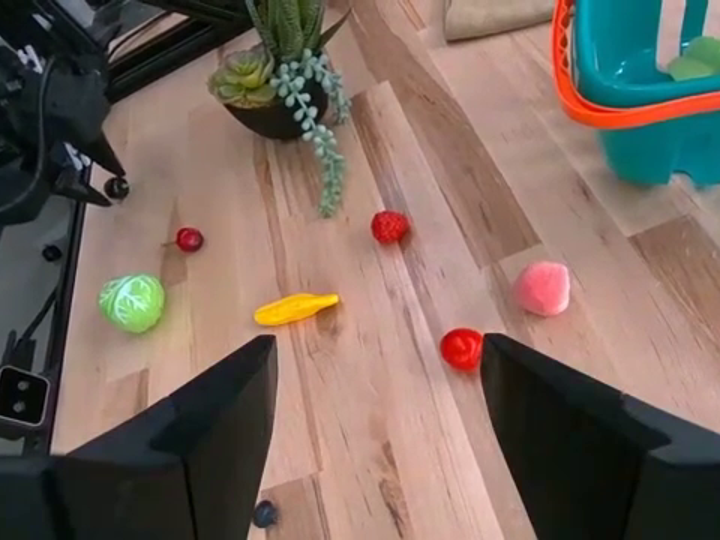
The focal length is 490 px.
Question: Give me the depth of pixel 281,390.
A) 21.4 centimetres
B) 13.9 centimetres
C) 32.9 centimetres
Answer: C) 32.9 centimetres

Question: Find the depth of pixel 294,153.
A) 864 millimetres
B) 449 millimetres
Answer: B) 449 millimetres

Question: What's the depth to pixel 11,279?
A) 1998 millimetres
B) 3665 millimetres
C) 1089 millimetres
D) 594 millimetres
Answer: A) 1998 millimetres

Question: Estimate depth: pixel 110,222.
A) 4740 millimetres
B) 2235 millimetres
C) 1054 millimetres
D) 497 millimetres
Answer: D) 497 millimetres

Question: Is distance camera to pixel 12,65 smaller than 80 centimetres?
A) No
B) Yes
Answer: B) Yes

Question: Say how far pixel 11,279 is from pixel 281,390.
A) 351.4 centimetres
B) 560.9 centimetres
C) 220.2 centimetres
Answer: C) 220.2 centimetres

